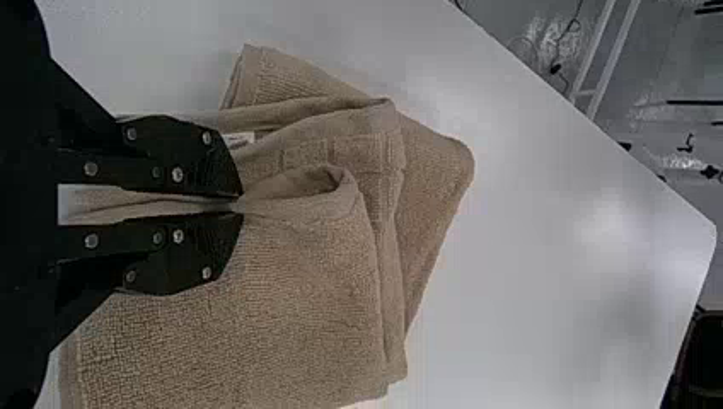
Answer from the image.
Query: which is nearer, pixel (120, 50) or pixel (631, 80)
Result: pixel (120, 50)
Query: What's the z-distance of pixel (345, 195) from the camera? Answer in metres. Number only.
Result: 0.195
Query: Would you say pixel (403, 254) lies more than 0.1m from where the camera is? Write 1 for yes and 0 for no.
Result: 1
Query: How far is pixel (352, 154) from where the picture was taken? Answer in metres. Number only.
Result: 0.214
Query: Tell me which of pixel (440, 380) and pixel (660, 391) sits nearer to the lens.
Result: pixel (440, 380)
